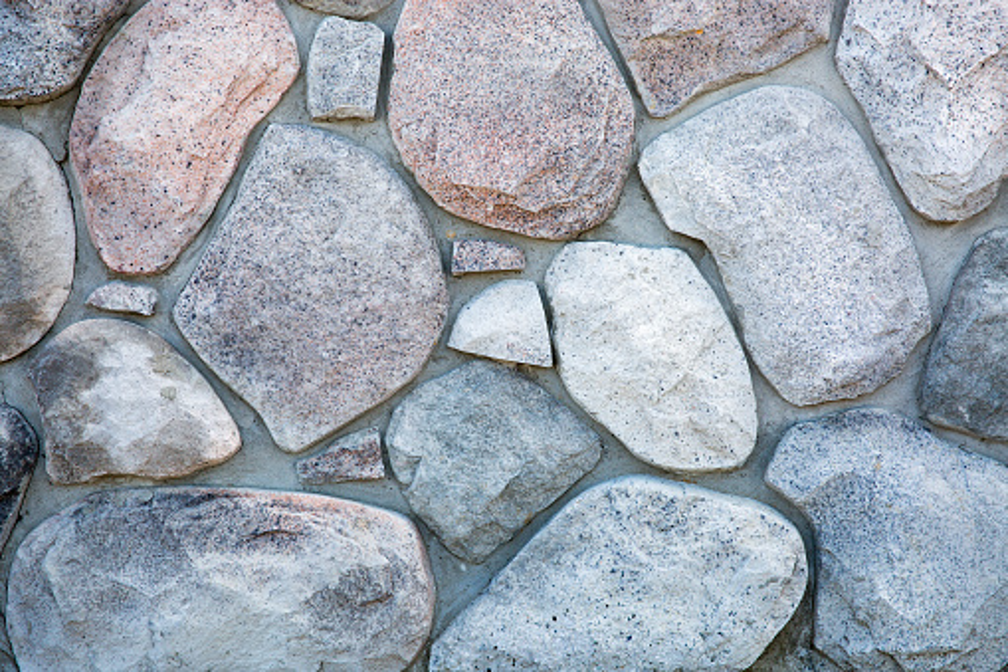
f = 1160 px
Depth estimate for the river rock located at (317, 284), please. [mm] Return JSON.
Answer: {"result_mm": 1100}
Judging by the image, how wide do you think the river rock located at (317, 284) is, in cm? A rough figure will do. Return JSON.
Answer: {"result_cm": 24}
